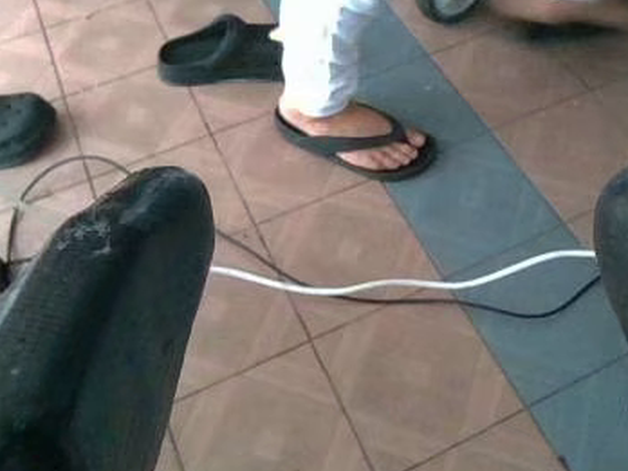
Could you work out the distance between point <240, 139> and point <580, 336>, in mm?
approx. 550 mm
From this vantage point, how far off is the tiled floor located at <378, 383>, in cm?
approx. 89 cm
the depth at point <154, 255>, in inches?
approx. 3 in
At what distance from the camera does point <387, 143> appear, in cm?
approx. 101 cm
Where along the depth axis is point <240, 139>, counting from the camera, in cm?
approx. 109 cm
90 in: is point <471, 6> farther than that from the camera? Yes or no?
no
